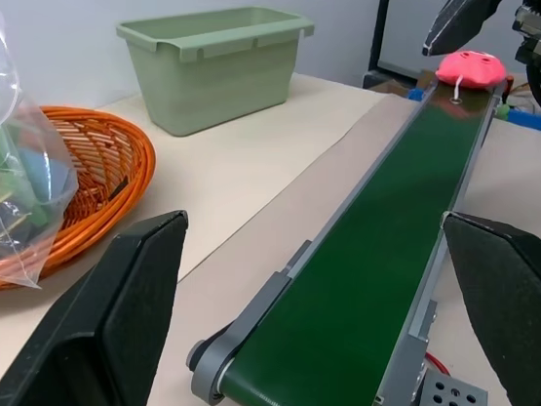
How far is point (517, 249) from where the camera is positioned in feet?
0.238

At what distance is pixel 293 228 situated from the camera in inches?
16.52

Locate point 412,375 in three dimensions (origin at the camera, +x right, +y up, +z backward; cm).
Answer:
(7.9, -9.6, -21.0)

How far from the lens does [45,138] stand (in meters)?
0.357

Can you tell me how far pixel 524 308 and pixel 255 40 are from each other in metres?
0.558

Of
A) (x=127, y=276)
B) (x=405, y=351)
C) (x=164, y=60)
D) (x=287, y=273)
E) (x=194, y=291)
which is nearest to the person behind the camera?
(x=127, y=276)

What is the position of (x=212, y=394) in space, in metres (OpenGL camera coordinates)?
(-0.033, -0.109, -0.218)

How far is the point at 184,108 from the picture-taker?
0.557 meters

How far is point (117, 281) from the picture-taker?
66 millimetres

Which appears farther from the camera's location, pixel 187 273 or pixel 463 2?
pixel 187 273

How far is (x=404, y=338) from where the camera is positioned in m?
0.232

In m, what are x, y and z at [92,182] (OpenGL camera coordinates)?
(-0.205, 0.024, -0.447)

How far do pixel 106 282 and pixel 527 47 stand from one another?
228mm

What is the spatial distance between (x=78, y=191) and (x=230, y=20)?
17.90 inches

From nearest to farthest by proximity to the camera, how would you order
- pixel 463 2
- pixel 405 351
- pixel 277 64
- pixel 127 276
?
1. pixel 127 276
2. pixel 463 2
3. pixel 405 351
4. pixel 277 64

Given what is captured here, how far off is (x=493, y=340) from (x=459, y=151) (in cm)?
40.8

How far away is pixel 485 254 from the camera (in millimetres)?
81

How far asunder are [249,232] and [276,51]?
1.130ft

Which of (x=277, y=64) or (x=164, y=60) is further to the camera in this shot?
(x=277, y=64)

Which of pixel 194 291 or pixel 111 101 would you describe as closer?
pixel 194 291

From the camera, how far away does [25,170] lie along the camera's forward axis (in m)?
0.330

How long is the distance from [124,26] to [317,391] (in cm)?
57.2

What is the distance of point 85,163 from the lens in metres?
0.464
